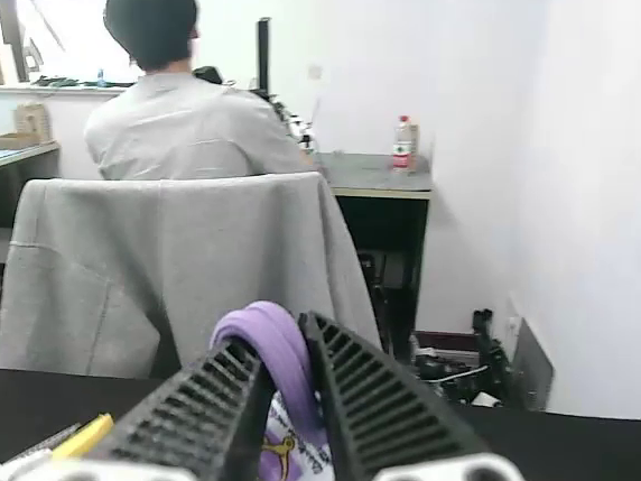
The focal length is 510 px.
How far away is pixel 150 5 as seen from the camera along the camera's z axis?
1.018m

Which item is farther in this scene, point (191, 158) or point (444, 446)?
point (191, 158)

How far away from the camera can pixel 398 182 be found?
5.817 feet

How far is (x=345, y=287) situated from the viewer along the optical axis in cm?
88.8

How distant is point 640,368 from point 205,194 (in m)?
0.798

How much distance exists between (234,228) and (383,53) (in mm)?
1352

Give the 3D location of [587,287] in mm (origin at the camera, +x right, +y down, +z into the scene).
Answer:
(585, 103, 1114)

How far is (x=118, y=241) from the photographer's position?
2.653 ft

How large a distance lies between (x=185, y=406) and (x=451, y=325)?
1.952 metres

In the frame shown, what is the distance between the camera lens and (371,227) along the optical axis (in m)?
2.005

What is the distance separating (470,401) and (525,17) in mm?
1203

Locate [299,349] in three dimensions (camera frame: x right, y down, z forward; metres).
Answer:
(-0.005, 0.025, 0.117)

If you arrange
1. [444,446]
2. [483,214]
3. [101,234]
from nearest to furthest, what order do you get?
1. [444,446]
2. [101,234]
3. [483,214]

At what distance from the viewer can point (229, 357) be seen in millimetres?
112

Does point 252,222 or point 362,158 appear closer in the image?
point 252,222

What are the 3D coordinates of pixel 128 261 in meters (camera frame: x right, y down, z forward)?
(-0.311, 0.034, 0.825)

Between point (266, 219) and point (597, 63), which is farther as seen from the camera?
point (597, 63)

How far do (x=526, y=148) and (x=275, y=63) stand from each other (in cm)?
101.7

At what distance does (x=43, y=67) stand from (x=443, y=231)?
6.000 ft

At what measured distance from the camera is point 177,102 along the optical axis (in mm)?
1007

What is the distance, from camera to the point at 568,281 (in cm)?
121.8

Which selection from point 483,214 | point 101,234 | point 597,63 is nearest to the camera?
point 101,234

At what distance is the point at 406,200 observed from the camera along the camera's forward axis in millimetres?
1883
